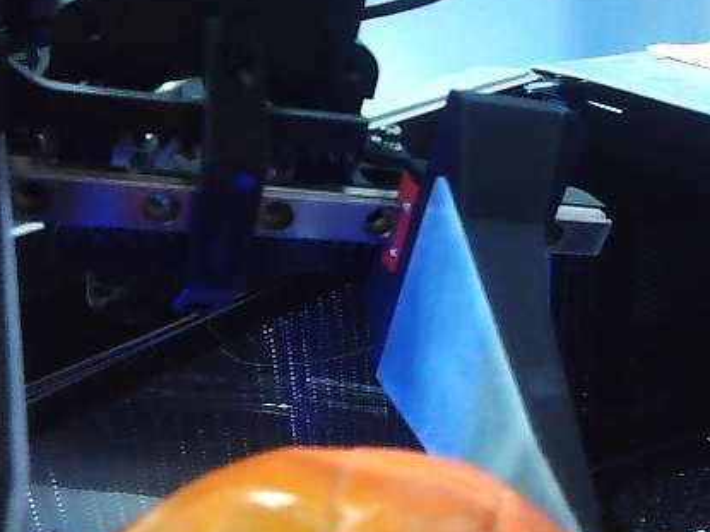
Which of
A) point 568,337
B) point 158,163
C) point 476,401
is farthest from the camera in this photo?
point 568,337

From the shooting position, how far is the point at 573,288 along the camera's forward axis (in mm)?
362

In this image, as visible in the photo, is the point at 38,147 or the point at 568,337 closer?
the point at 38,147

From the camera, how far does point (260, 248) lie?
15.6cm

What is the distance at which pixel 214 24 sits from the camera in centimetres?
13.6

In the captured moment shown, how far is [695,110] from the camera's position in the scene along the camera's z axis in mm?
244

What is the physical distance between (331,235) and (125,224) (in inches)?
1.49

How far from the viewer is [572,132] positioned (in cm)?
14.6

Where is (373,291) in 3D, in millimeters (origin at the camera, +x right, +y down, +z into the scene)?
(4, 5, 164)

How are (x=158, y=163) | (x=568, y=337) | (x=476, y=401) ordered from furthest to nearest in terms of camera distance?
(x=568, y=337)
(x=158, y=163)
(x=476, y=401)

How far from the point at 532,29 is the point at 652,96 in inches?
11.31

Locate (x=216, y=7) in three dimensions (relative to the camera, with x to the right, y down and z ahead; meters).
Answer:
(-0.024, -0.045, 0.137)

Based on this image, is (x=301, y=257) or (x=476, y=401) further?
(x=301, y=257)

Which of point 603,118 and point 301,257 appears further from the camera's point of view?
point 603,118

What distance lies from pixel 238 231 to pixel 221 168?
0.043ft

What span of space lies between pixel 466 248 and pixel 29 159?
0.074 metres

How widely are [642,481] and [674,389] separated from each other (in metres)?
0.055

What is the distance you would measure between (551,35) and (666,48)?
0.730ft

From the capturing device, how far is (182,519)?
0.243 feet

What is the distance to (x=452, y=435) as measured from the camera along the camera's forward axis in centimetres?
11.8

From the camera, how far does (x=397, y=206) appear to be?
155 millimetres

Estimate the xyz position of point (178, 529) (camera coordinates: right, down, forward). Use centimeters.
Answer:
(-1.6, 2.4, 7.3)

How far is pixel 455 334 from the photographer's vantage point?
0.399 ft
